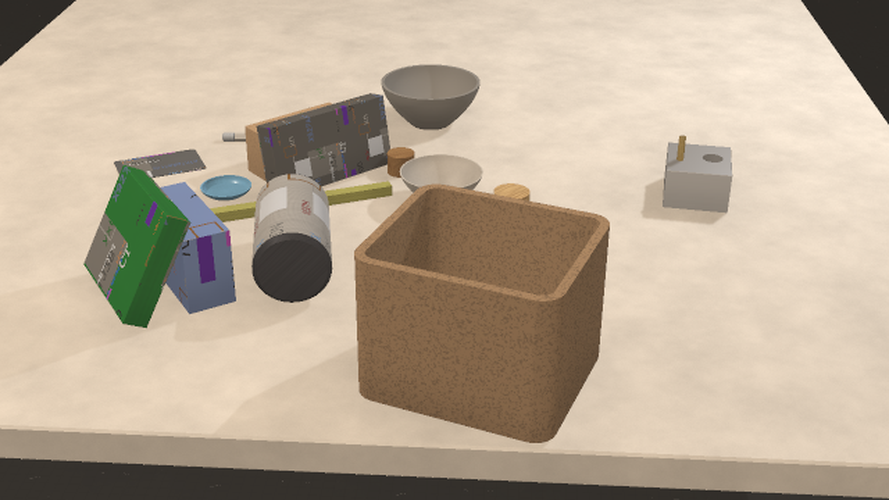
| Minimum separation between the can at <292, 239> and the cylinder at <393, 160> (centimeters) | 14 |
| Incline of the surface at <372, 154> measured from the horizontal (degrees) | 79 |
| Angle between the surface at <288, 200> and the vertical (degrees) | 87 |
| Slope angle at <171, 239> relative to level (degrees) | 90 |
